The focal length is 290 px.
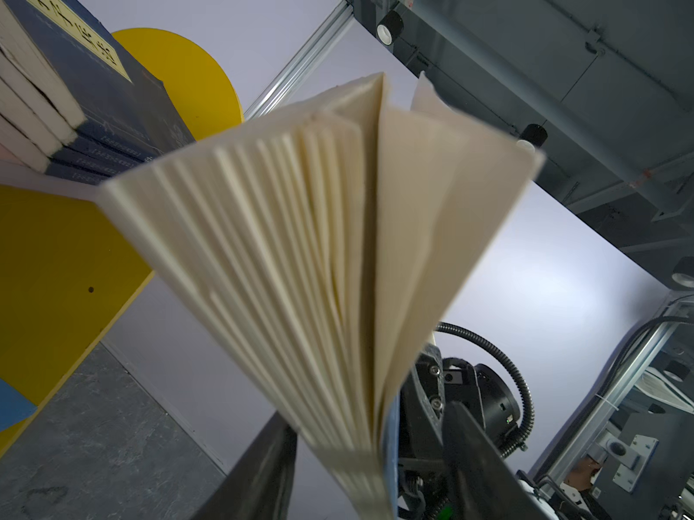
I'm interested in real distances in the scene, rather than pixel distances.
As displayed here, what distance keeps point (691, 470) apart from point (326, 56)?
1.00 m

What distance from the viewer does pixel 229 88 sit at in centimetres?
33.6

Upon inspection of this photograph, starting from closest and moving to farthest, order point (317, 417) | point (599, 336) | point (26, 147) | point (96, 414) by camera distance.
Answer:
point (317, 417)
point (26, 147)
point (96, 414)
point (599, 336)

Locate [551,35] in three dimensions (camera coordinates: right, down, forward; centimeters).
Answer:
(147.1, -151.4, 199.5)

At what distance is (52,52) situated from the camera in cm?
16.6

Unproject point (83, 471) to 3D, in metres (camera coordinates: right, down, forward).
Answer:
(-0.390, 0.293, 0.462)

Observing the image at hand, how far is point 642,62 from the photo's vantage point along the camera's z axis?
1.73m

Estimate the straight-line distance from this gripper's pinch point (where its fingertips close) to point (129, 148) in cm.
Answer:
20.7

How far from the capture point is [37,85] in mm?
156

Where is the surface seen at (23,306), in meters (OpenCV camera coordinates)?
(-0.348, 0.046, 0.338)

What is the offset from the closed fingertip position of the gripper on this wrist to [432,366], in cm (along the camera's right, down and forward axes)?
(5.3, 1.7, 10.0)

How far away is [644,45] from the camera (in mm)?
1664

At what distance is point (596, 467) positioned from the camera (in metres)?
0.60

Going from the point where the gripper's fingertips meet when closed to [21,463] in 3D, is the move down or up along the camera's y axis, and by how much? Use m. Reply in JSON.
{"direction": "down", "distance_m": 0.205}

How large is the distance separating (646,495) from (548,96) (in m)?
1.94

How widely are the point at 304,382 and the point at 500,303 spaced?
0.71 meters

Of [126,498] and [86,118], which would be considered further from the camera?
[126,498]

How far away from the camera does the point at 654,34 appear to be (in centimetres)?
159.5

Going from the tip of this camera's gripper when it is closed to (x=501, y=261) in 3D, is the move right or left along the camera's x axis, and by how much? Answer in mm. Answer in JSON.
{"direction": "right", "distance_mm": 361}

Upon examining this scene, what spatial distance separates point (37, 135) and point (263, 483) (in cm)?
19.3

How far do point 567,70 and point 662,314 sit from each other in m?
2.26

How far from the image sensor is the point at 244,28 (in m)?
0.56

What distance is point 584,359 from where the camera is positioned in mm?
630

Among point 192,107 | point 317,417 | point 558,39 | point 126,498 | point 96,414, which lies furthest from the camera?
point 558,39

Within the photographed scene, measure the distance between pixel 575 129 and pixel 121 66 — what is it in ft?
7.30

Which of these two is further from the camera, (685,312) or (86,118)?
(685,312)

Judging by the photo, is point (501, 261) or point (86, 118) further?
point (501, 261)
